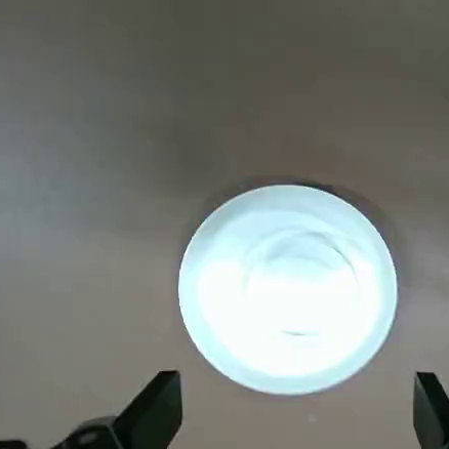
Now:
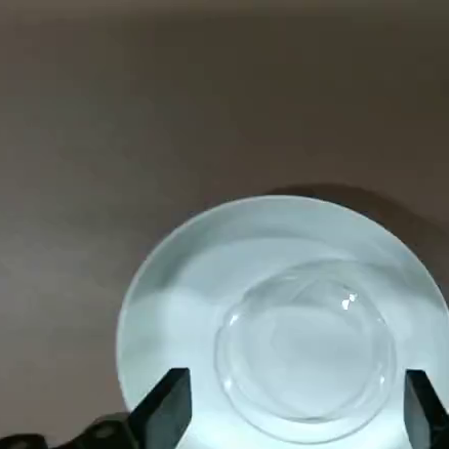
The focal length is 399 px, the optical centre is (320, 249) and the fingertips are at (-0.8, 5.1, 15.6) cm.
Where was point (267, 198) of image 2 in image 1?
[287, 186]
